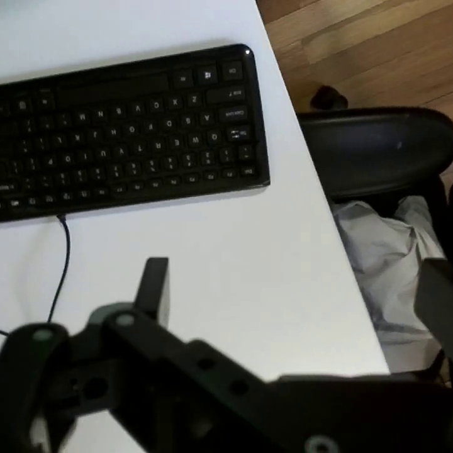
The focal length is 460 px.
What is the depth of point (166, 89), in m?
0.438
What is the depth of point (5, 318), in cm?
53.8
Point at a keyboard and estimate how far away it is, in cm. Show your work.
Location: (134, 133)
Endpoints: (40, 78), (60, 214)
Size in the image = sqrt((60 - 40)^2 + (214 - 78)^2) = 137 px
Actual size ≈ 13.6 cm
Distance = focal length * actual size / size in the image = 460 * 13.6 / 137 = 45.7 cm
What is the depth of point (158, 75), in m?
0.437
